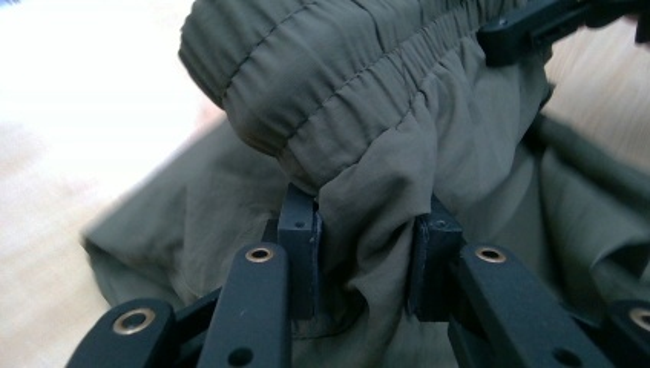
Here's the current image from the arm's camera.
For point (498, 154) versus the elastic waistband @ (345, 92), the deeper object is point (498, 154).
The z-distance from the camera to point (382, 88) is 0.095 meters.
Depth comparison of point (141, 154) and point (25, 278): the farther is point (141, 154).
